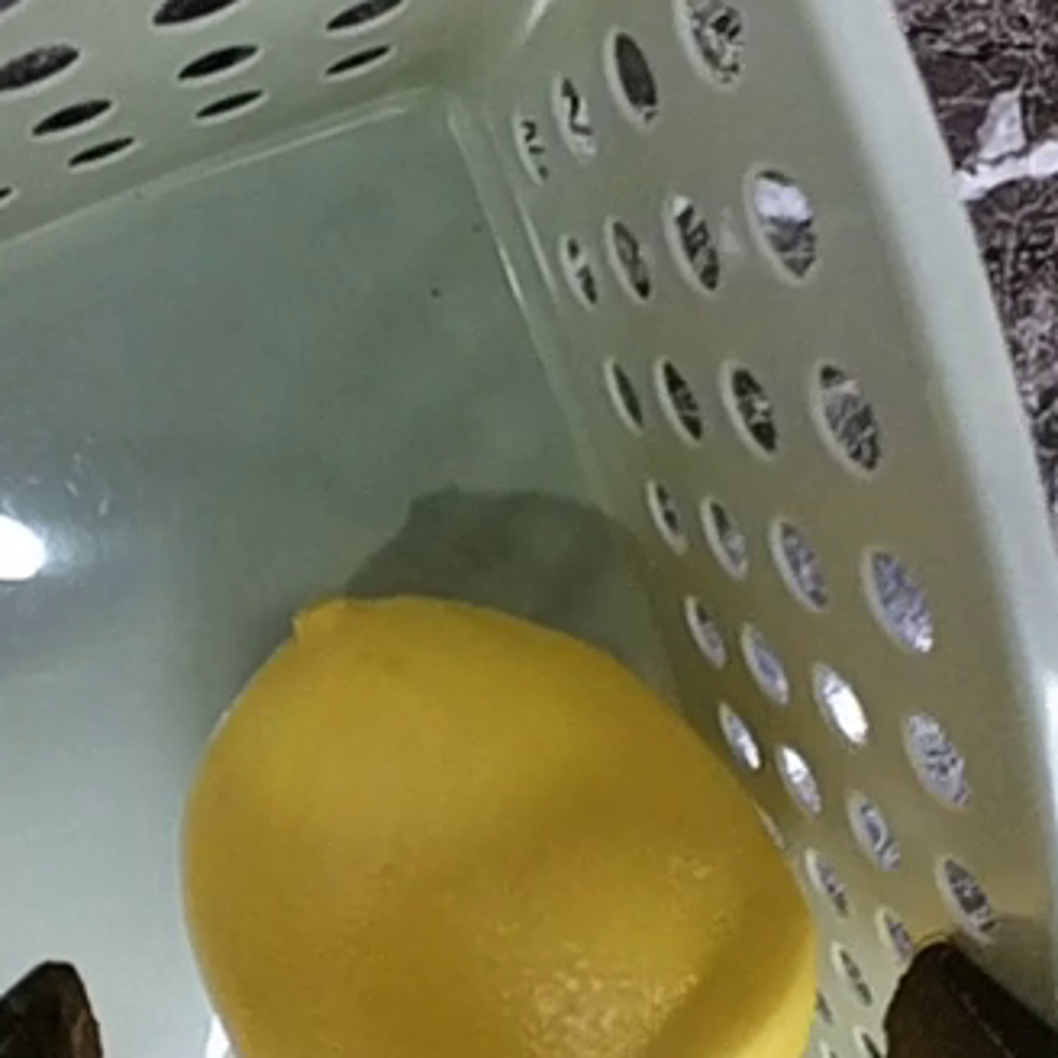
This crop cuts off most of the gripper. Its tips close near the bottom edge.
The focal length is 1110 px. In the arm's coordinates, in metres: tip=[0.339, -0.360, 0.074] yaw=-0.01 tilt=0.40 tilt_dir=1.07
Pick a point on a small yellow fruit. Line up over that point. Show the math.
Small yellow fruit: at (504, 933)
Going straight down, the gripper lands at: (499, 1023)
Offset right in the image ≈ 0.000 m
Offset up in the image ≈ 0.010 m
Image right, in the arm's axes = (cos(yaw), sin(yaw)) = (cos(-0.01), sin(-0.01)) = (1.000, -0.010)
Image up, in the arm's axes = (-sin(yaw), cos(yaw)) = (0.010, 1.000)
Move = offset right × image right + offset up × image up = 0.000 × (1.000, -0.010) + 0.010 × (0.010, 1.000) = (0.000, 0.010) m
Target = tip + move = (0.339, -0.360) + (0.000, 0.010) = (0.339, -0.350) m
Length of the move = √(0.000² + 0.010²) = 0.010 m
Lined up already (within 0.02 m)? 0.010 < 0.02, so yes
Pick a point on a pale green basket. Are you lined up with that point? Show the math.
Pale green basket: at (424, 172)
Going straight down, the gripper lands at: (499, 1023)
Offset right in the image ≈ 0.002 m
Offset up in the image ≈ 0.085 m
Image right, in the arm's axes = (cos(yaw), sin(yaw)) = (cos(-0.01), sin(-0.01)) = (1.000, -0.010)
Image up, in the arm's axes = (-sin(yaw), cos(yaw)) = (0.010, 1.000)
Move = offset right × image right + offset up × image up = 0.002 × (1.000, -0.010) + 0.085 × (0.010, 1.000) = (0.003, 0.085) m
Target = tip + move = (0.339, -0.360) + (0.003, 0.085) = (0.342, -0.275) m
Length of the move = √(0.003² + 0.085²) = 0.085 m
Lined up (within 0.02 m)? 0.085 ≥ 0.02, so no
